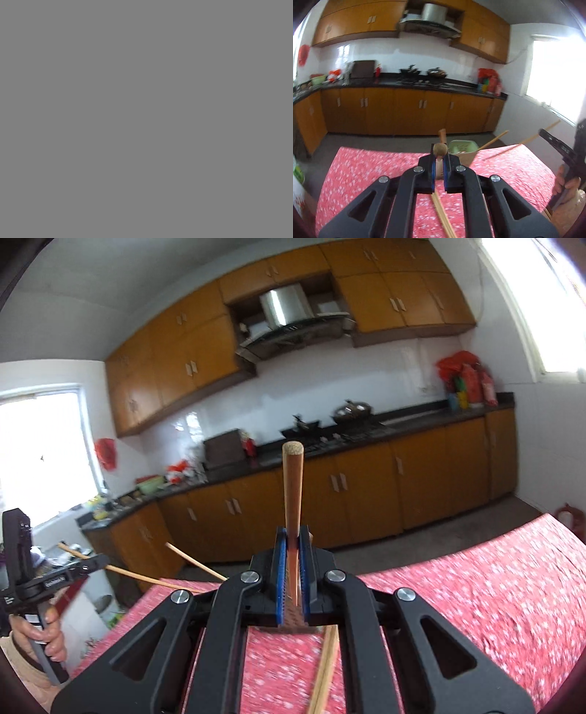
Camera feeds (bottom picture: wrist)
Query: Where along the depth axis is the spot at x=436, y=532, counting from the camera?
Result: approx. 1.354 metres
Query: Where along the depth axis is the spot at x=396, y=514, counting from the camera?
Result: approx. 1.425 metres
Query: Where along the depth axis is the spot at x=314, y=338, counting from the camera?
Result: approx. 1.582 metres
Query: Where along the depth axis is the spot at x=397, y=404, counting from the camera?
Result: approx. 1.734 metres
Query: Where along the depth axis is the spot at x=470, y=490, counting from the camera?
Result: approx. 1.273 metres
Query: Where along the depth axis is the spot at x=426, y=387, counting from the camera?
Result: approx. 1.635 metres
